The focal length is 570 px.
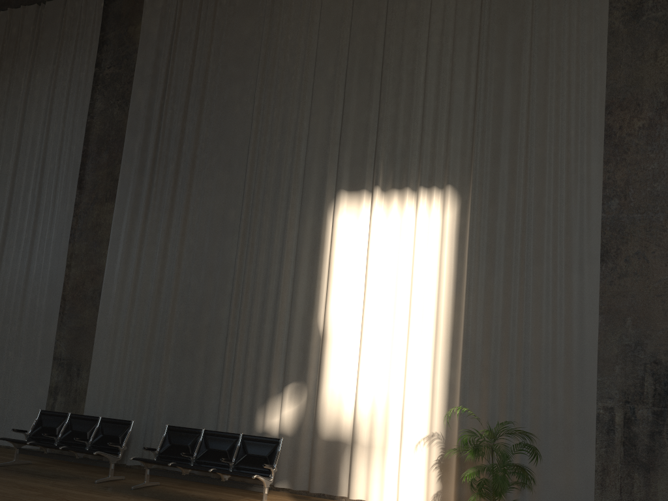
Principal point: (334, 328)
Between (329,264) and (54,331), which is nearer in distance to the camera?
(329,264)

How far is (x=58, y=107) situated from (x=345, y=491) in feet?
28.9

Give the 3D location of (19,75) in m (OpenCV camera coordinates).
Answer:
(-6.19, -4.98, 11.29)

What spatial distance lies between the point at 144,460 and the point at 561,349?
17.9 ft

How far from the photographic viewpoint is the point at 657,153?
7.19 meters

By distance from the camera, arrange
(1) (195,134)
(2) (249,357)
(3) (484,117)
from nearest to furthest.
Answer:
(3) (484,117) < (2) (249,357) < (1) (195,134)

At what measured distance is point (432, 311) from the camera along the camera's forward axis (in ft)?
25.5

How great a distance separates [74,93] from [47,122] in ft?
2.47

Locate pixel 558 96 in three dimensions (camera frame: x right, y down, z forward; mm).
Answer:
(2955, -3039, 7538)

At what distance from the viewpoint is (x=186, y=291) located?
9197 millimetres

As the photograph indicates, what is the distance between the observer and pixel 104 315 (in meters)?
9.69

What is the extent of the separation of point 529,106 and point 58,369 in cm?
867

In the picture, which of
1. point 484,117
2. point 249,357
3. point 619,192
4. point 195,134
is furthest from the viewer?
point 195,134

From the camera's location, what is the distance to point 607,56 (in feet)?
24.9

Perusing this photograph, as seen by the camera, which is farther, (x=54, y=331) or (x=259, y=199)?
(x=54, y=331)

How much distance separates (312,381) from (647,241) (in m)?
4.71

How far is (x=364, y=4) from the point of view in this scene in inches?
346

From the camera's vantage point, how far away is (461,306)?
7602mm

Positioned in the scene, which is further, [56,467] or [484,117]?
[56,467]

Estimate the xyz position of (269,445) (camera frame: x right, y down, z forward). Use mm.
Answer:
(-836, 1524, 7456)

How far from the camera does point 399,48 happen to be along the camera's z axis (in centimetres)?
849

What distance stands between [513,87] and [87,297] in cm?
765

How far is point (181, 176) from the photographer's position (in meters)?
9.59
